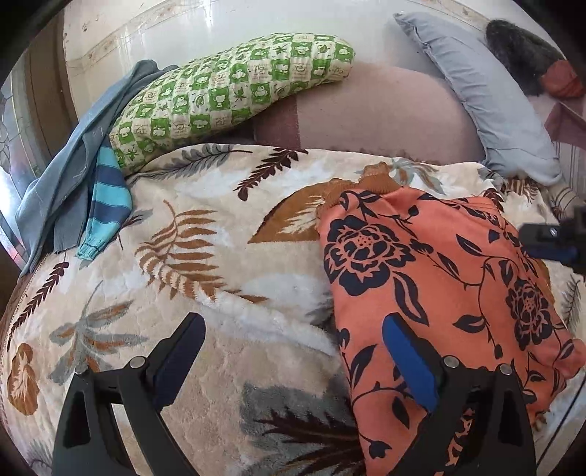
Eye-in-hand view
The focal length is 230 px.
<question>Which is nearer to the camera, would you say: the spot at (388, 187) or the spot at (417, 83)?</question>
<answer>The spot at (388, 187)</answer>
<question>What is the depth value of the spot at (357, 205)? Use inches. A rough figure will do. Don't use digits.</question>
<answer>Seven inches</answer>
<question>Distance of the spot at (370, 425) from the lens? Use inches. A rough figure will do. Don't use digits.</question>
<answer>Three inches</answer>
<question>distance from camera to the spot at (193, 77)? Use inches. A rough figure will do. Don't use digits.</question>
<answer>Twelve inches</answer>
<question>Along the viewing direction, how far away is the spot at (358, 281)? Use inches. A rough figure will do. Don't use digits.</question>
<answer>Six inches</answer>
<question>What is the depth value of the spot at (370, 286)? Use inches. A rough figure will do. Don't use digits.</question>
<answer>Five inches</answer>
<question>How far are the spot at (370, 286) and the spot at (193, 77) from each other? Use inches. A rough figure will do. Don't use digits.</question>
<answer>Eighteen inches</answer>
